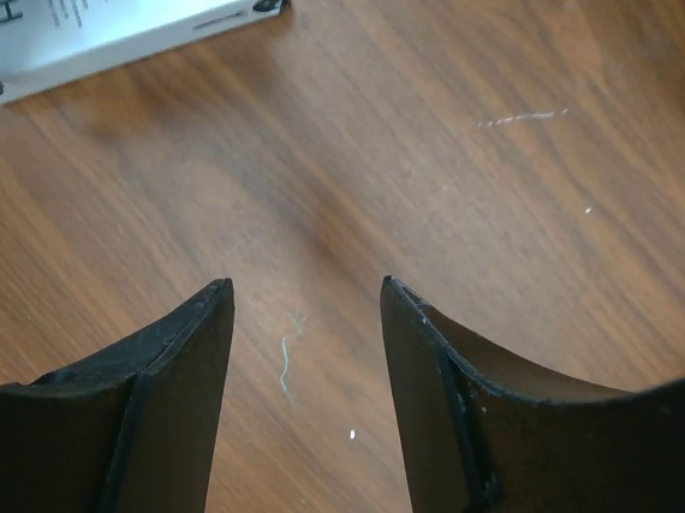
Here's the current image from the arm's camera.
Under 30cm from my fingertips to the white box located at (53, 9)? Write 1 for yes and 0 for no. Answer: 1
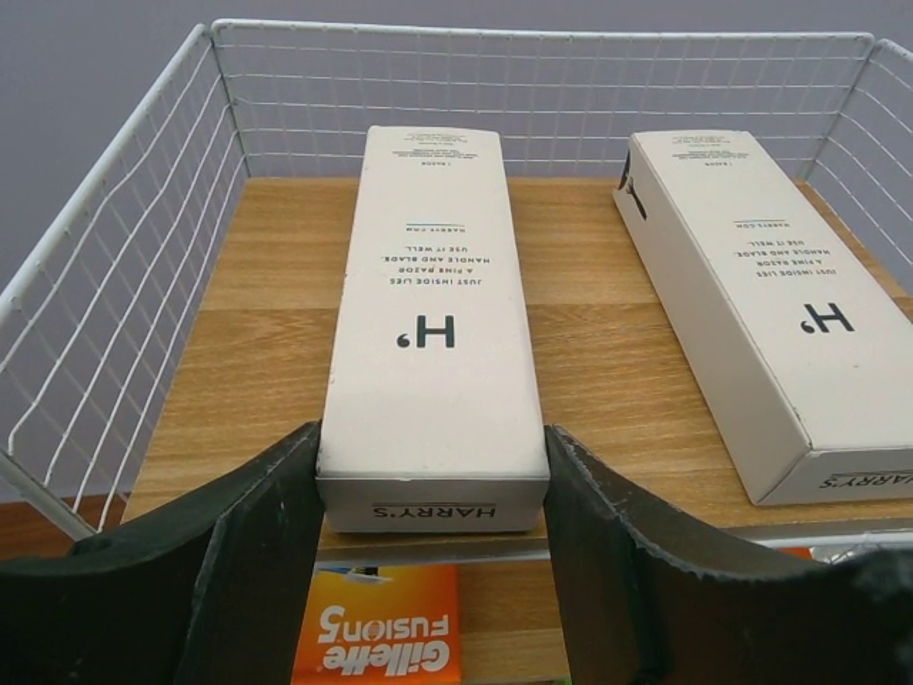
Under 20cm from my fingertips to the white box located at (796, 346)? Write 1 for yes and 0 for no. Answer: 1
